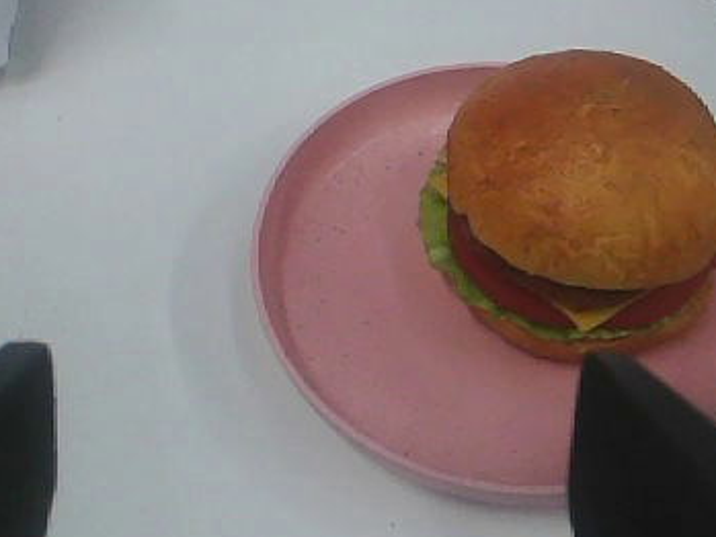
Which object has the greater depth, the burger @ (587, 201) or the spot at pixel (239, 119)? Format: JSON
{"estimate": "spot at pixel (239, 119)"}
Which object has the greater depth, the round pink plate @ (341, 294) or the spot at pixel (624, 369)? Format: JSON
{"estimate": "round pink plate @ (341, 294)"}
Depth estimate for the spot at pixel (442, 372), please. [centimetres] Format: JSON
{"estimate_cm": 40.2}
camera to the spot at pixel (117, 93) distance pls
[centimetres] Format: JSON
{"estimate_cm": 50.3}
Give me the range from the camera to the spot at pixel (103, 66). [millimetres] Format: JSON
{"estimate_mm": 514}
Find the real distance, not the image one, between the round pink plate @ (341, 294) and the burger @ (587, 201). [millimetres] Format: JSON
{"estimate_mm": 118}
